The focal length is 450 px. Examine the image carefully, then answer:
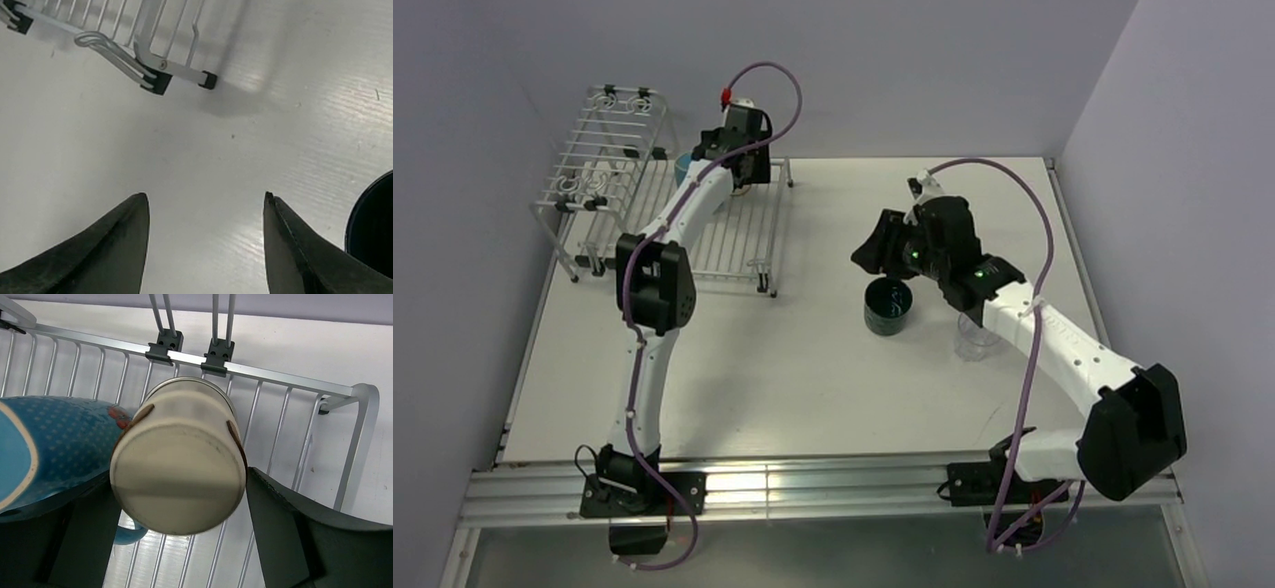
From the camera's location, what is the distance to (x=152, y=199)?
43.2cm

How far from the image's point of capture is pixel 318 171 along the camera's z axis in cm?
33.5

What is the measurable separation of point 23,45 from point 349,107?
1.425 feet

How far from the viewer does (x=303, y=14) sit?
0.353 m

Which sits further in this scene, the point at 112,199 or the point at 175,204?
the point at 112,199

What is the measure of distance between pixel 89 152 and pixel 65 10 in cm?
17.7

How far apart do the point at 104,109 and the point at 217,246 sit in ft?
0.642

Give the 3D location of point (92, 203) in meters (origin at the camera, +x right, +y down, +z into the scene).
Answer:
(-0.109, 0.059, 0.483)

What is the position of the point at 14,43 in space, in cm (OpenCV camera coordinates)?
(-23.6, -13.5, 60.1)

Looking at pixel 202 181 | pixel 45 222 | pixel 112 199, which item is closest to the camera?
pixel 202 181

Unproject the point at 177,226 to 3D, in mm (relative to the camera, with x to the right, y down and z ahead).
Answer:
(-16, 72, 412)

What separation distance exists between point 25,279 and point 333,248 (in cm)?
6.1

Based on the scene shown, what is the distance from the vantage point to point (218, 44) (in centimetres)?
40.1

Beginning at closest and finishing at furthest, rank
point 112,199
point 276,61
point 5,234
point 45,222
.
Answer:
point 276,61
point 112,199
point 45,222
point 5,234

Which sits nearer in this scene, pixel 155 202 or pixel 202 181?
pixel 202 181

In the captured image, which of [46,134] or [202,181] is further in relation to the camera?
[46,134]

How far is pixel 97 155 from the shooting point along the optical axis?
485 mm

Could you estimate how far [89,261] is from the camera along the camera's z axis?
0.091 metres

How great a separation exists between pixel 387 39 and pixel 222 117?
5.79 inches

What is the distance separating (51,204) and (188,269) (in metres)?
0.207

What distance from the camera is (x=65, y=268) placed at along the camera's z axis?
0.087 meters

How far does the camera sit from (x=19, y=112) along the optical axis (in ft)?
1.901

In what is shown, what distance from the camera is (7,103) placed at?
1.968ft
